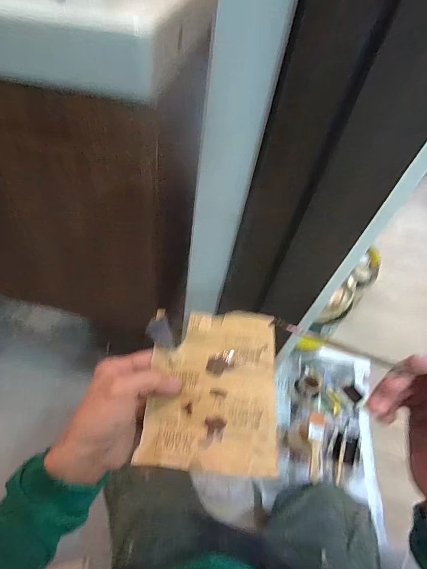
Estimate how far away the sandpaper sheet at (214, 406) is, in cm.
28.0
